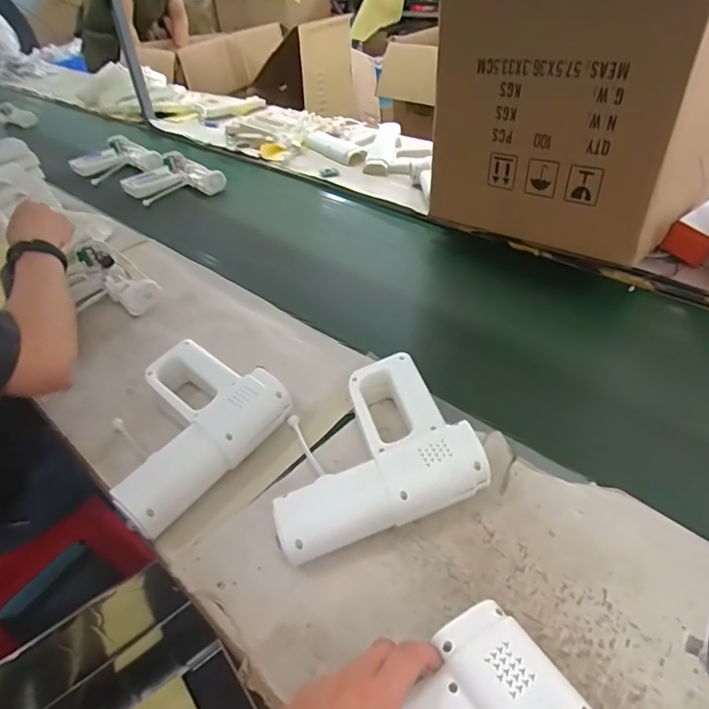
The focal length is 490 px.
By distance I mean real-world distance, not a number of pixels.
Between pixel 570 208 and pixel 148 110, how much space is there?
1.758 metres

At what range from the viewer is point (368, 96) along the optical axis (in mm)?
2353

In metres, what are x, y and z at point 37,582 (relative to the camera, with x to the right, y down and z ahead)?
(-0.824, 0.594, 1.280)

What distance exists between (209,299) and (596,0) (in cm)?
69.5

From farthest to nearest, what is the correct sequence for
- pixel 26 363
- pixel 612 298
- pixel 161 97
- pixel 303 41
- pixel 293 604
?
pixel 303 41 > pixel 161 97 > pixel 612 298 > pixel 26 363 > pixel 293 604

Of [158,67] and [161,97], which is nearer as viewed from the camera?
[161,97]

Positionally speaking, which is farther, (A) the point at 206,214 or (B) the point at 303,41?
(B) the point at 303,41

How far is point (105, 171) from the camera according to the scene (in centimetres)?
153.5

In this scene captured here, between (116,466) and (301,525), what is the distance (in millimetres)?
281

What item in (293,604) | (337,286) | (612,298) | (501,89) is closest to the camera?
(293,604)

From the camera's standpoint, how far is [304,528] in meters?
0.452

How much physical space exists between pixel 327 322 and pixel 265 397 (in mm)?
762

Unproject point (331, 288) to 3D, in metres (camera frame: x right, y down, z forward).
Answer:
(-0.061, -0.174, 1.292)

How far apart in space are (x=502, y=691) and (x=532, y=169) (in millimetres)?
695

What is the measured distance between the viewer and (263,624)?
44.0 cm

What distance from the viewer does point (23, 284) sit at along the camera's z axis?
0.640 meters

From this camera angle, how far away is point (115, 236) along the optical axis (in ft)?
3.549

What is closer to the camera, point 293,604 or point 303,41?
point 293,604

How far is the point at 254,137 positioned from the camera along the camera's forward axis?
1.506 m

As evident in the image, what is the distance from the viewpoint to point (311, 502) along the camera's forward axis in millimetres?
472

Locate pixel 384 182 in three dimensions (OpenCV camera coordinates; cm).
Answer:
(7.3, -41.1, 117.4)

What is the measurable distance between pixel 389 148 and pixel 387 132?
86 millimetres

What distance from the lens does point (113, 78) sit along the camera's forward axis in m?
2.246
